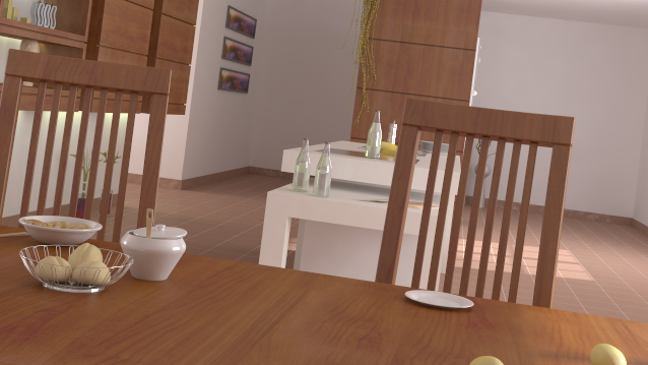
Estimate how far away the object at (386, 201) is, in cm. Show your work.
Opposite edges: (362, 200), (423, 204)
True span ~ 26.0 cm
Span in pixels = sqrt((423 - 362)**2 + (204 - 200)**2) = 61 px
Focal length ~ 900 px
Depth = focal length * true span / span in pixels = 900 * 26.0 / 61 = 383.6 cm
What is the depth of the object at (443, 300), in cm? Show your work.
Opposite edges: (405, 294), (474, 304)
True span ~ 11.0 cm
Span in pixels = sqrt((474 - 405)**2 + (304 - 294)**2) = 70 px
Depth = focal length * true span / span in pixels = 900 * 11.0 / 70 = 141.4 cm
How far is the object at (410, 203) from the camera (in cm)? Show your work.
Opposite edges: (370, 200), (439, 207)
True span ~ 29.7 cm
Span in pixels = sqrt((439 - 370)**2 + (207 - 200)**2) = 69 px
Depth = focal length * true span / span in pixels = 900 * 29.7 / 69 = 387.4 cm
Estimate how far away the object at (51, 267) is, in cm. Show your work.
Opposite edges: (35, 269), (71, 269)
True span ~ 4.8 cm
Span in pixels = 71 - 35 = 36 px
Depth = focal length * true span / span in pixels = 900 * 4.8 / 36 = 120.0 cm
